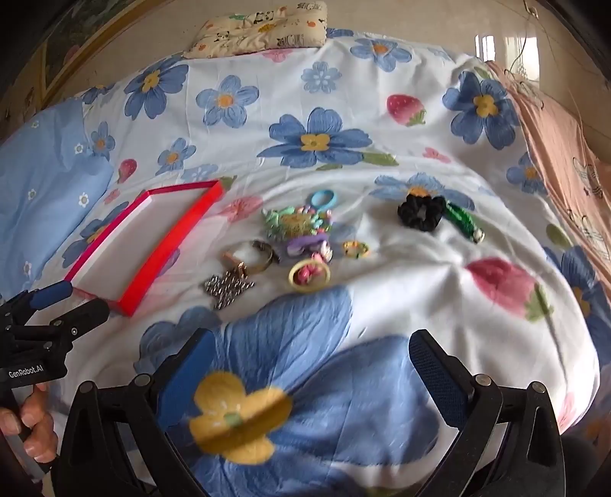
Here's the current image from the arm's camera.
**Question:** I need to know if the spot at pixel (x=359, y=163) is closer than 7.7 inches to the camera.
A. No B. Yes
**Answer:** A

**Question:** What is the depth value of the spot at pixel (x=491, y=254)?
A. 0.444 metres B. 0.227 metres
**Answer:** B

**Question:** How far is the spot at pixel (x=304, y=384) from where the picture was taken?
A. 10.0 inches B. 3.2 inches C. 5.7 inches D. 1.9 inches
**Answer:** C

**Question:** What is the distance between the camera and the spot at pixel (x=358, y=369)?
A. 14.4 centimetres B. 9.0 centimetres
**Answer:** A

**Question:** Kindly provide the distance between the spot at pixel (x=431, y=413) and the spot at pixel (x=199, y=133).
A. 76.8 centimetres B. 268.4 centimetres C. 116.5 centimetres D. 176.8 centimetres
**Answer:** A

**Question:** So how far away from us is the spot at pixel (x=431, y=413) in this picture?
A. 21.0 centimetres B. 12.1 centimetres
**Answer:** B

